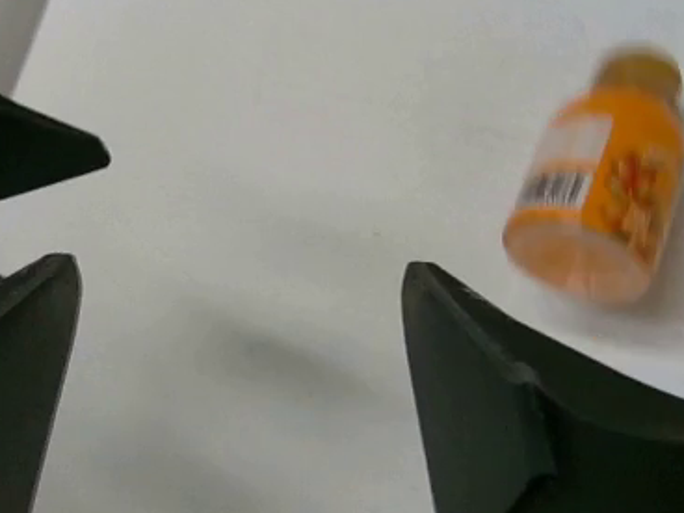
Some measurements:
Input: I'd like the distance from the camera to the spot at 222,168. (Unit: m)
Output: It's 0.574 meters away.
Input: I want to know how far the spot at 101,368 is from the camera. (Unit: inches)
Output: Somewhere near 23.7 inches.
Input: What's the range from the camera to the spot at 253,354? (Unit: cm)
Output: It's 51.4 centimeters away.
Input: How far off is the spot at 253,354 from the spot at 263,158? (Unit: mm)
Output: Roughly 147 millimeters.
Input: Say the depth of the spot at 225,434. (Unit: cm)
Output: That's 51.3 centimeters.
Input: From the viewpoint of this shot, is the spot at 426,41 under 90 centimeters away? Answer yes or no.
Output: yes
